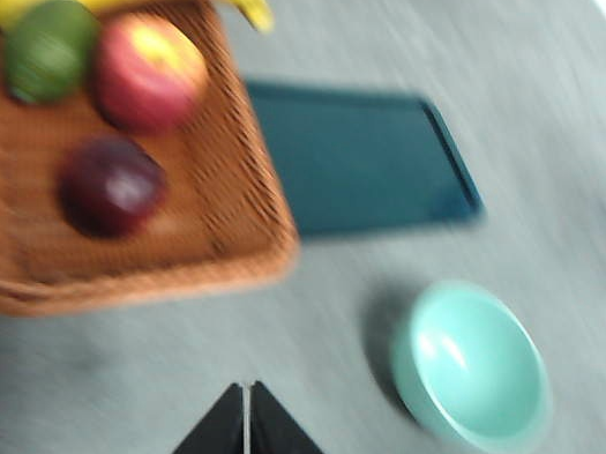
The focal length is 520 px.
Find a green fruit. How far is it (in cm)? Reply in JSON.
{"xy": [50, 43], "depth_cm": 33.0}
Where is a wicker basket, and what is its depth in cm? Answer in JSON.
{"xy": [222, 233], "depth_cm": 37.2}
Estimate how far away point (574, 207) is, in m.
0.621
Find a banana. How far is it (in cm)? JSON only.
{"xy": [260, 12], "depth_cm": 36.9}
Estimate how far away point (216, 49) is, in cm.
39.2
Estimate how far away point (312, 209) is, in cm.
44.1
